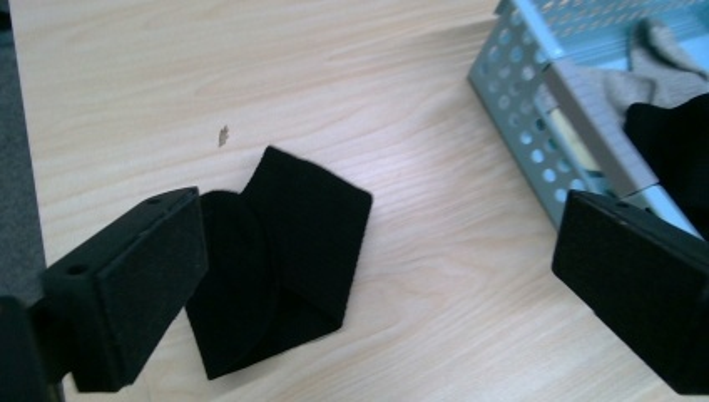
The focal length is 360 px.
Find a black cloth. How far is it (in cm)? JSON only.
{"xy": [285, 230], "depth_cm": 21.7}
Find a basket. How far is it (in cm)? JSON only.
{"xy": [547, 87], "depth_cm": 20.3}
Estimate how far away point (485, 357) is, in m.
0.214
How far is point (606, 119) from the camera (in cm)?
18.1
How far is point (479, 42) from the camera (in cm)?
30.5
